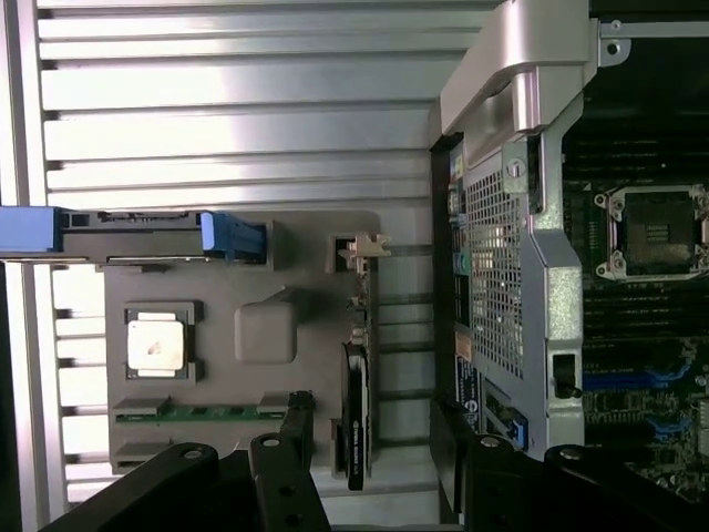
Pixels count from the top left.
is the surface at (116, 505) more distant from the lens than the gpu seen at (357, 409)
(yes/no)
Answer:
no
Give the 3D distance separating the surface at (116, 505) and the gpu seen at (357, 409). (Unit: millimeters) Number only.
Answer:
215
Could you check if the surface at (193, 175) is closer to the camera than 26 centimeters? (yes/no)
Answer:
no
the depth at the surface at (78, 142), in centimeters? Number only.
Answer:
35.2
